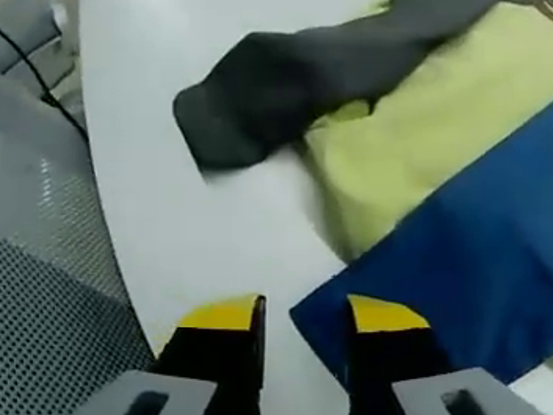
depth reading for the blue panel seen at [545, 215]: 11.4 cm.
pixel [66, 135] distance to camera: 22.7 cm.
pixel [387, 44] z distance from camera: 19.2 cm.
the dark grey sleeve seen at [310, 74] depth from viewpoint: 17.7 cm.
pixel [530, 202] distance from viewpoint: 11.9 cm.
pixel [157, 102] depth estimate: 23.9 cm.
depth at pixel [212, 60]: 25.8 cm.
sensor-to-pixel [209, 8] distance: 32.1 cm.
